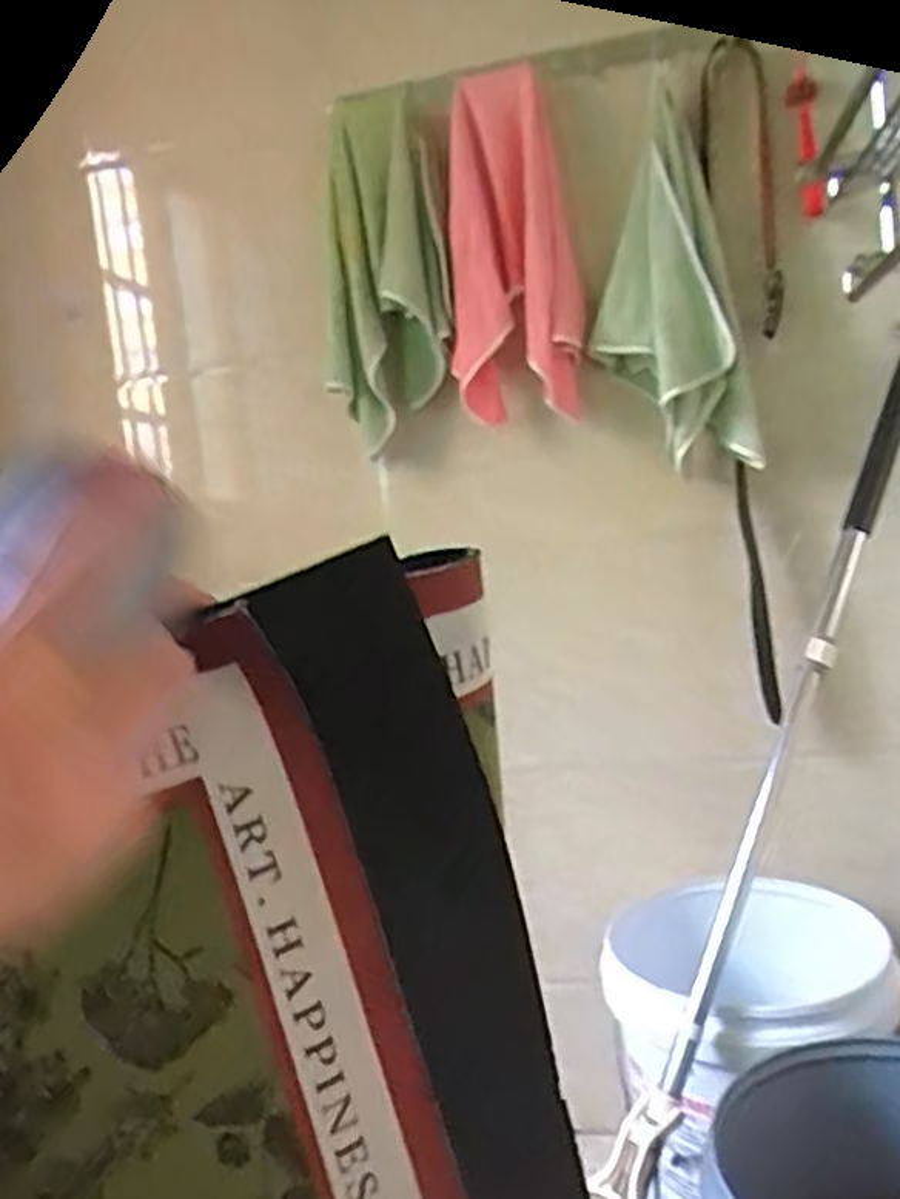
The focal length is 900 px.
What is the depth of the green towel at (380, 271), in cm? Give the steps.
Opposite edges: (376, 89), (382, 451)
True span ≈ 46.2 cm
Span in pixels = √((382 - 376)² + (451 - 89)²) = 362 px
Depth = focal length × true span / span in pixels = 900 × 46.2 / 362 = 114.9 cm
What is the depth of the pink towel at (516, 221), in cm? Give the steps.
Opposite edges: (491, 70), (503, 422)
True span ≈ 43.5 cm
Span in pixels = √((503 - 491)² + (422 - 70)²) = 352 px
Depth = focal length × true span / span in pixels = 900 × 43.5 / 352 = 111.2 cm
